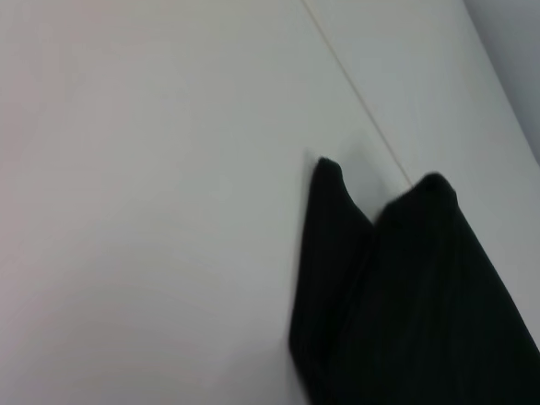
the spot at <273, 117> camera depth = 25.9 centimeters
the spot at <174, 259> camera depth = 17.6 centimeters
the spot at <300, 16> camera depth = 32.2 centimeters
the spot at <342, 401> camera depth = 22.3 centimeters
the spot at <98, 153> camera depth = 16.4 centimeters
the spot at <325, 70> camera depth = 32.8 centimeters
